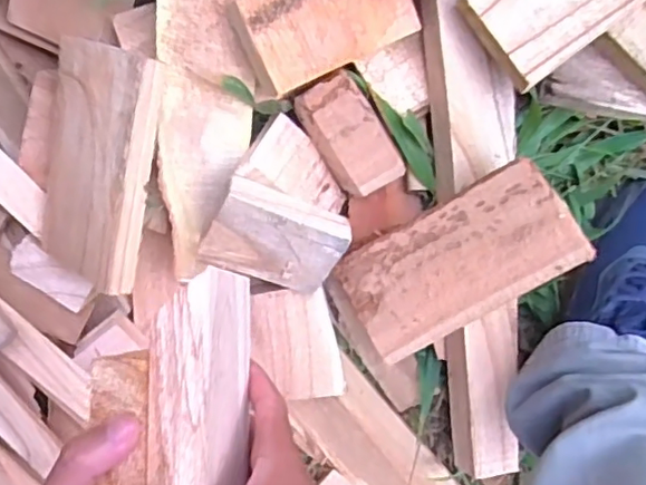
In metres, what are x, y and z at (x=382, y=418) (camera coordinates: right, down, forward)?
(0.067, 0.199, 0.751)

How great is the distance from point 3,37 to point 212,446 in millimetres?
556

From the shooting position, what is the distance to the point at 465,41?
56.6 cm

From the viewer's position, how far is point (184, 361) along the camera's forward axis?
0.322m

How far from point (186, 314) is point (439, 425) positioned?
48.8 cm

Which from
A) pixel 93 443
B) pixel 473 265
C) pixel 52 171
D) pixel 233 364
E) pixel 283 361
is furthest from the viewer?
pixel 283 361

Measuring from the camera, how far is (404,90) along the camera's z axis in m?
0.607

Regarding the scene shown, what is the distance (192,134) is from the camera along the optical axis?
0.616 m

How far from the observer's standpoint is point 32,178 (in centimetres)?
67.3

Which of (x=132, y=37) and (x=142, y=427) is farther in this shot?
(x=132, y=37)

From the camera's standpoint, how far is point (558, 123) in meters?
0.630

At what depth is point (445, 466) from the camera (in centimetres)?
75.2

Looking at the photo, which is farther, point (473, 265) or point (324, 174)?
point (324, 174)

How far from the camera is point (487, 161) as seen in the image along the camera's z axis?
0.593m

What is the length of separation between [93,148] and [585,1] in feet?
1.405

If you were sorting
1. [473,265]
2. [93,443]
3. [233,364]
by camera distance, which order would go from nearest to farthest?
1. [93,443]
2. [233,364]
3. [473,265]

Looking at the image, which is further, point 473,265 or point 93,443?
point 473,265

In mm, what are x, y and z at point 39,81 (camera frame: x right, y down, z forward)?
(-272, -154, 659)

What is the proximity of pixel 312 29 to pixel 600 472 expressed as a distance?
410mm

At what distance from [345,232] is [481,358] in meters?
0.182

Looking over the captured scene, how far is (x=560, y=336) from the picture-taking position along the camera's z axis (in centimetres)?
59.7

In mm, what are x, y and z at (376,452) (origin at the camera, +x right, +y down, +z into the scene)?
(62, 242, 764)

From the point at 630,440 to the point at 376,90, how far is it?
1.185 ft
